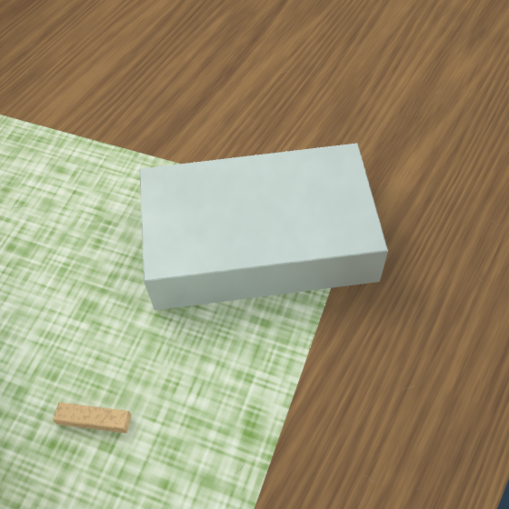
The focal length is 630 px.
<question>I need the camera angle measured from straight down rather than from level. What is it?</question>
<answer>32°</answer>
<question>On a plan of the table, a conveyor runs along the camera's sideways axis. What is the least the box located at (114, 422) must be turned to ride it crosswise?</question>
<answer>79°</answer>
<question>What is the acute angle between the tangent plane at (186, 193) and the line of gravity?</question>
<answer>90°</answer>
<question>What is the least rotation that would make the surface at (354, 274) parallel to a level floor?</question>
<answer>90°</answer>
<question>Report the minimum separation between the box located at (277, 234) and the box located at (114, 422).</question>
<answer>8.6 cm</answer>
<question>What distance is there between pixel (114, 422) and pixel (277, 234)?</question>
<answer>18.2 cm</answer>
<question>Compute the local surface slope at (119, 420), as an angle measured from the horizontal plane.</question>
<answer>1°</answer>
